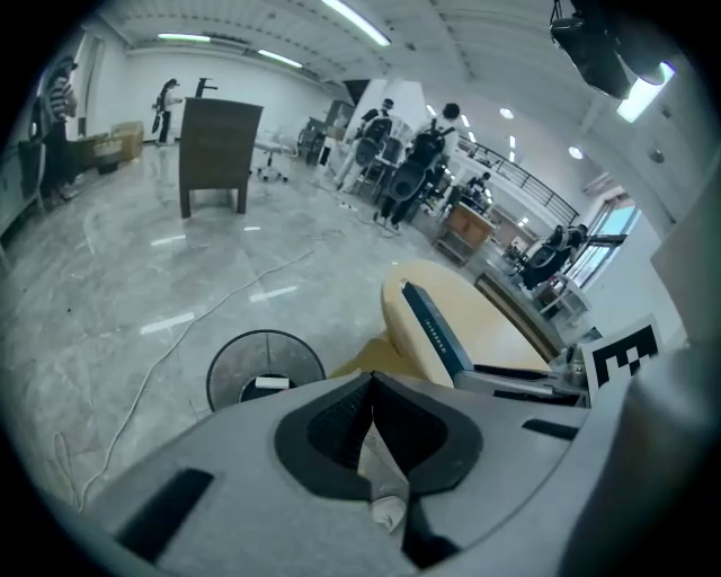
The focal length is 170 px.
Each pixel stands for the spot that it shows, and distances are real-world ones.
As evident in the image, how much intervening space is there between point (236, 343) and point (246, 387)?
239 mm

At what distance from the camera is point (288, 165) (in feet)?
9.059

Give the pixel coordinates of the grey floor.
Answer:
[136, 283]

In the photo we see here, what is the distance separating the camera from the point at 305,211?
148.2cm

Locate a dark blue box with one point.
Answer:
(439, 333)

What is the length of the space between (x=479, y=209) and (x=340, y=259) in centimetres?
392.0

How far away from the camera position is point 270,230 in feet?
3.413

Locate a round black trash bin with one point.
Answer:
[295,355]

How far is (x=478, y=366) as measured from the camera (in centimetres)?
18.1

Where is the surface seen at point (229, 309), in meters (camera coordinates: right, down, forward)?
(-0.544, 0.084, 0.566)

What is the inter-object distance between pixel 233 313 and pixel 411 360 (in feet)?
2.204

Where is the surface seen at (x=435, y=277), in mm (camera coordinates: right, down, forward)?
(190, -29, 457)

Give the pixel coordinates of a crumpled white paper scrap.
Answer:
[382,475]

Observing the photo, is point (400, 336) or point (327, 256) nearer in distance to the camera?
point (400, 336)

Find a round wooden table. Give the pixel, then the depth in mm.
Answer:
[501,328], 432 mm

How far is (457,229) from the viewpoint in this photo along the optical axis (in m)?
2.150

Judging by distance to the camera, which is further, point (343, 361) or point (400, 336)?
point (343, 361)

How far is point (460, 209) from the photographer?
2.043 metres

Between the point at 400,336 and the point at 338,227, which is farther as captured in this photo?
the point at 338,227

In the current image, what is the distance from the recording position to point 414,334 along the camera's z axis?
0.867 ft

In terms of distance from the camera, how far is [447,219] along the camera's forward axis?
218.9cm

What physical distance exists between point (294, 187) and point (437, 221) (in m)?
2.226
